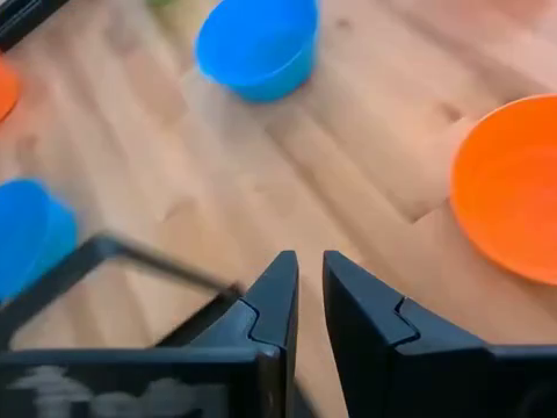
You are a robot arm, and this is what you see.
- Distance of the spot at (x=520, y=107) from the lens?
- 23.7 cm.
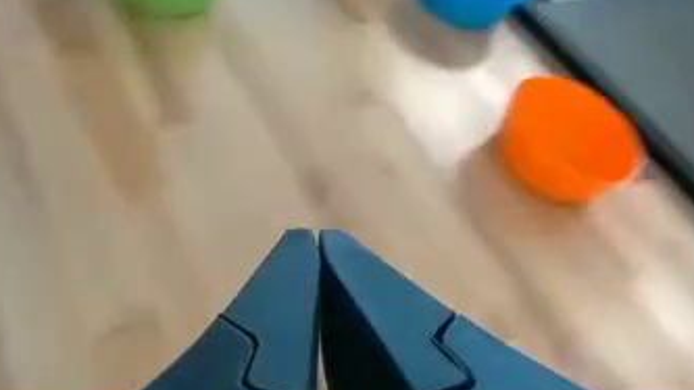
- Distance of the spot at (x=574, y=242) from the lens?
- 57.2 cm.
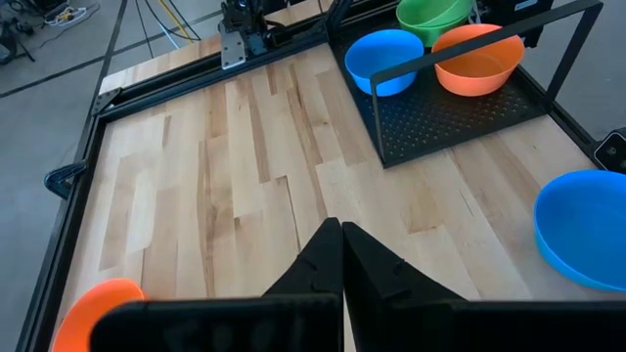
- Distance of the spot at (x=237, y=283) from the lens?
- 40.2 cm.
